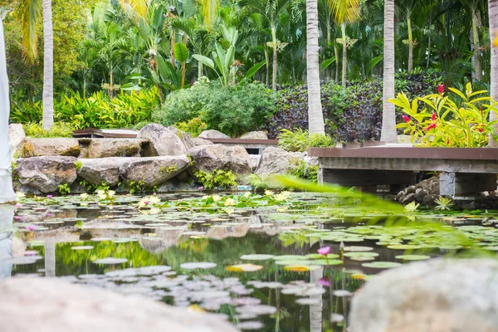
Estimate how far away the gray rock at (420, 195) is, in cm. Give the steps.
Endpoints: (424, 188), (415, 200)
True size ≈ 18.1 cm
Apparent size = √((424 - 415)² + (200 - 188)²) = 15 px
Focal length ≈ 540 px
Depth = focal length × true size / apparent size = 540 × 18.1 / 15 = 651.6 cm
